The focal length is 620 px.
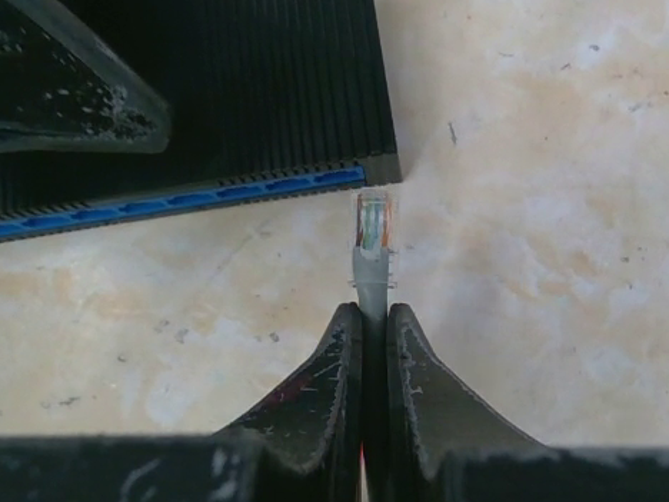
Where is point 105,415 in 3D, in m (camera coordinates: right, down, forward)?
(-0.068, 0.049, 0.193)

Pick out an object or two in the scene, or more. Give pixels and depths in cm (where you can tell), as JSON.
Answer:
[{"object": "bright blue strip", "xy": [163, 205], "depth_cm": 19.1}, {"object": "black switch", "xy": [222, 73], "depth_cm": 18.1}, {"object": "clear plug", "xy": [373, 228]}]

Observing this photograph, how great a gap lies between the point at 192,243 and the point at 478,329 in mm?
93

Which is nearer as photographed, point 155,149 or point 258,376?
point 155,149

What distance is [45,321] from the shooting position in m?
0.201

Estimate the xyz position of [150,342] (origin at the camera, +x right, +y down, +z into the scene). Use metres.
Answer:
(-0.055, 0.028, 0.196)

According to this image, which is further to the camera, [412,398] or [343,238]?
[343,238]

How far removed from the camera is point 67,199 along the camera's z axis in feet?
0.588

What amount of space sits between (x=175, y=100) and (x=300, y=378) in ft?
0.364

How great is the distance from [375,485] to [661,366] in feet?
0.357

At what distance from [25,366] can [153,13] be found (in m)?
0.114

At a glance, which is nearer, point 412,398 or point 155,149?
point 412,398

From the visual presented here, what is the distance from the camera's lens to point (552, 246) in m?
0.186

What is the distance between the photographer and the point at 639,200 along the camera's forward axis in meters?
0.185

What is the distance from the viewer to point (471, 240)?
18.9cm

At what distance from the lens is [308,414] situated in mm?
84

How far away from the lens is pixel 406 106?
0.655 feet

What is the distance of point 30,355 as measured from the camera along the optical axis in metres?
0.199
